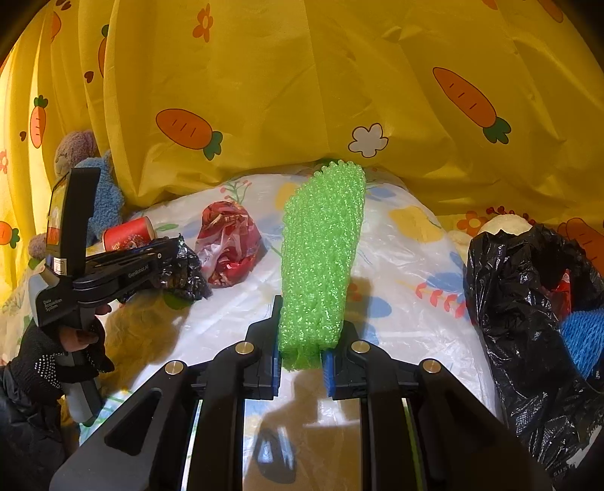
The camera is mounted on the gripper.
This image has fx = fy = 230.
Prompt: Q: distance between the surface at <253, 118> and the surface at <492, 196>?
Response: 50.0 cm.

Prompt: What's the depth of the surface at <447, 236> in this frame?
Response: 26.3 cm.

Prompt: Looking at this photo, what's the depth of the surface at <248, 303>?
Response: 22.6 cm.

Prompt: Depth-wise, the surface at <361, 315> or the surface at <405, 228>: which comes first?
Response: The surface at <361, 315>.

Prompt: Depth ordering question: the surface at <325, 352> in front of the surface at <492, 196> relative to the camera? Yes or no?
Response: Yes.

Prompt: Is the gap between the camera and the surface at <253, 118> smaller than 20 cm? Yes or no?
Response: No.

